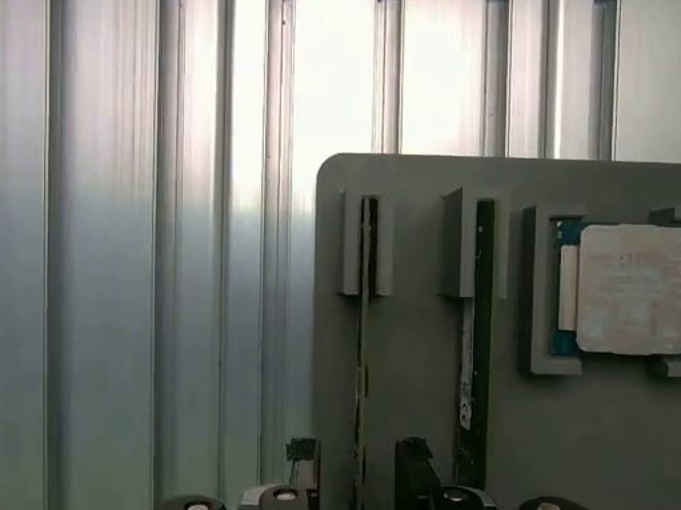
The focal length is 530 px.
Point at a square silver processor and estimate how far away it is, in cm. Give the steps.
Location: (639, 292)
Endpoints: (636, 355), (642, 226)
Apparent size = sqrt((642 - 636)^2 + (355 - 226)^2) = 129 px
True size ≈ 4.3 cm
Depth = focal length * true size / apparent size = 530 * 4.3 / 129 = 17.7 cm
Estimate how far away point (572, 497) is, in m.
0.188
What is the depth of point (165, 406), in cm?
19.3
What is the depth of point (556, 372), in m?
0.176
